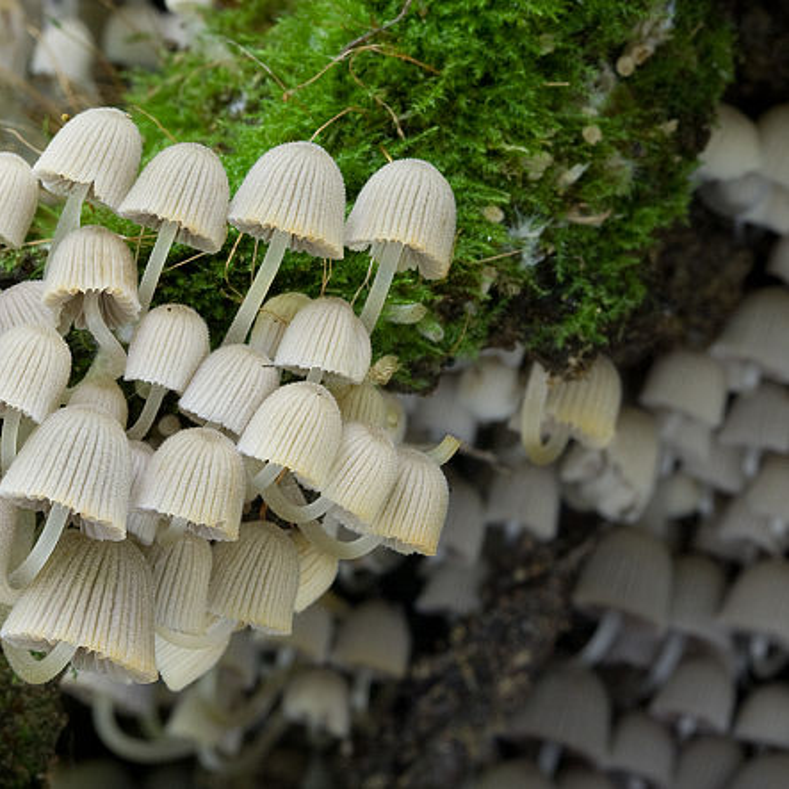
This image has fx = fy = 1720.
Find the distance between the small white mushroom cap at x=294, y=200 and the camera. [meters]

0.143 meters

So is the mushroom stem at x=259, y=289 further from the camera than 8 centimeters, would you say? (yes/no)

yes

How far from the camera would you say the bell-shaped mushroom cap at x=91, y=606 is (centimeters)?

13.8 centimeters

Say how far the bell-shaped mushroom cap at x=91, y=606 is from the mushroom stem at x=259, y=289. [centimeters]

3.2 centimeters

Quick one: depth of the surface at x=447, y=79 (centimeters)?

16.7 centimeters

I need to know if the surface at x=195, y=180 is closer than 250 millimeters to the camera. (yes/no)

yes

